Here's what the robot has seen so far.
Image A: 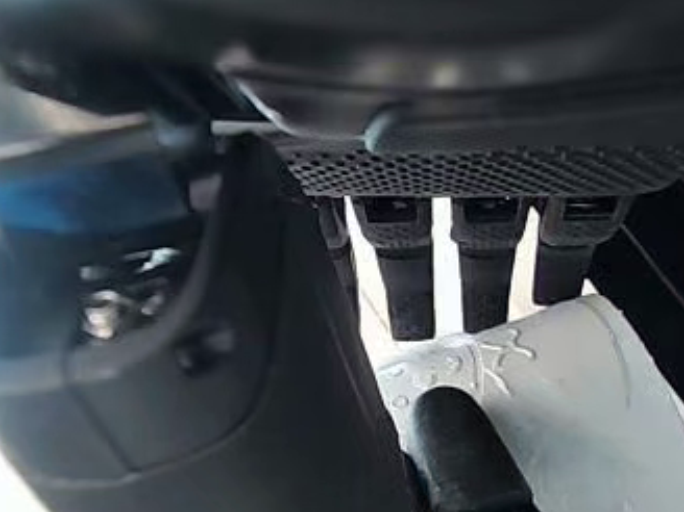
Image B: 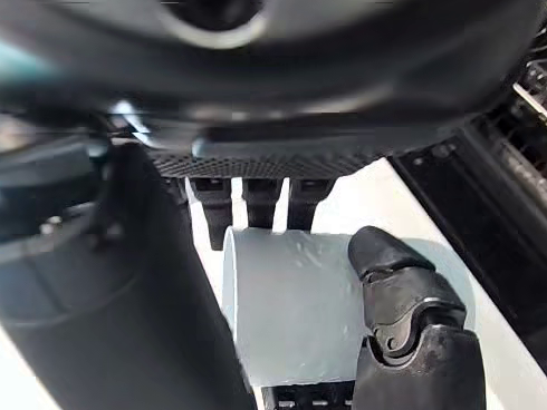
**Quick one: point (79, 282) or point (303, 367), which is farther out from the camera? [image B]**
Point (303, 367), it's more distant.

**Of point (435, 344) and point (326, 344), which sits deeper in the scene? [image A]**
That would be point (435, 344).

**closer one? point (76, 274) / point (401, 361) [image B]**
Point (76, 274) is the nearer one.

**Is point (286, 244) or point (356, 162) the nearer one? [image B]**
Closer: point (356, 162)

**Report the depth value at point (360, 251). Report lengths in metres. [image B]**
0.118 m, roughly.

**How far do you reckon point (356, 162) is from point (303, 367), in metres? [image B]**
About 0.077 m.

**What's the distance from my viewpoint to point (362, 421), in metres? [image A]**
Depth: 0.070 m.

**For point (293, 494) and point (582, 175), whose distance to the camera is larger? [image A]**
Point (582, 175) is farther.

